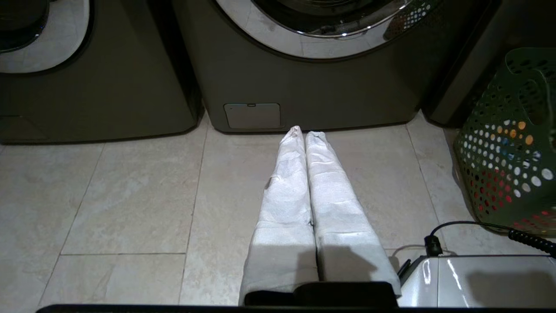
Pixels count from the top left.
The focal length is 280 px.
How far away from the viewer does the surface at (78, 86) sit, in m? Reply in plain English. The surface at (78, 86) appears at a camera distance of 0.742 m.
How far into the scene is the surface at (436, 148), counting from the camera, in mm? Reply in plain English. The surface at (436, 148) is at a depth of 904 mm.
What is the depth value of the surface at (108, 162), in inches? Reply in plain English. Relative to the camera, the surface at (108, 162) sits at a depth of 35.4 in.
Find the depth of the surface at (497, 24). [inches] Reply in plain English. From where the picture was taken, the surface at (497, 24) is about 25.9 in away.
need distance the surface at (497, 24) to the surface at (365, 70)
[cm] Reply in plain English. Going straight from the surface at (497, 24) to the surface at (365, 70) covers 30.9 cm.
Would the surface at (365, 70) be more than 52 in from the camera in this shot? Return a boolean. False
